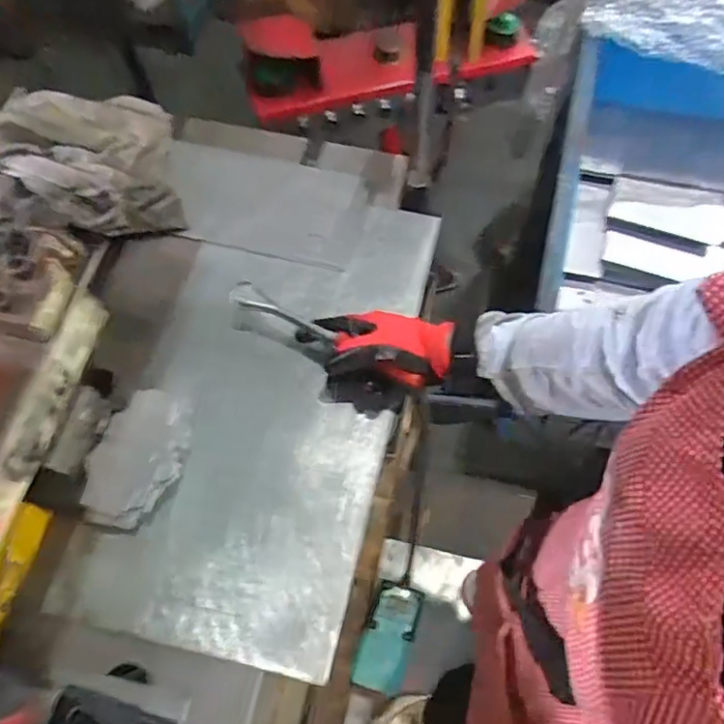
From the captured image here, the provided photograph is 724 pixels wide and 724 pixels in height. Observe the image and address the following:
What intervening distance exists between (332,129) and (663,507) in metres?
1.147

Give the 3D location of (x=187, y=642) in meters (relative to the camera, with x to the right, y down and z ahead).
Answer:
(-0.150, 0.244, 0.530)

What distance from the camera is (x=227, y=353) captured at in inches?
24.98

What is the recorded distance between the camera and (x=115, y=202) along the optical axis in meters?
0.714

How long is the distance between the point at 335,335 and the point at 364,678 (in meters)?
0.821

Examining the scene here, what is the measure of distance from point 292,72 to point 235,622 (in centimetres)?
94.6

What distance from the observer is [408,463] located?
1.402m

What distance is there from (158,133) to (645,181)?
1270 millimetres

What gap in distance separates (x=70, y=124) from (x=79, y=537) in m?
0.471

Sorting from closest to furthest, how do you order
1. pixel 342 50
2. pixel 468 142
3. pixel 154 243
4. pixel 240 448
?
pixel 240 448 → pixel 154 243 → pixel 342 50 → pixel 468 142

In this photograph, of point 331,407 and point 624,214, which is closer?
point 331,407

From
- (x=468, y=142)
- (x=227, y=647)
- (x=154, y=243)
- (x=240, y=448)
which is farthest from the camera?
(x=468, y=142)

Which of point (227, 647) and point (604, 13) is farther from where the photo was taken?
point (604, 13)

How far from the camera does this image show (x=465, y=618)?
1.269 meters

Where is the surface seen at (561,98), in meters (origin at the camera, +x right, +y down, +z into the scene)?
(0.482, -0.635, 1.428)

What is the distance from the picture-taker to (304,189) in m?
0.756

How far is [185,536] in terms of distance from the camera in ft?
1.860

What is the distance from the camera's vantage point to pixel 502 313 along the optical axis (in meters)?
0.545

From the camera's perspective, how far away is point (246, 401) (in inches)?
24.23

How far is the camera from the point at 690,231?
4.991 ft

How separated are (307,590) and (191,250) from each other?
1.306ft

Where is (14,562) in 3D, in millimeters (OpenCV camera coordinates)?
(-290, 169, 526)

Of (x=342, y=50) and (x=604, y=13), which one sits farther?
(x=604, y=13)
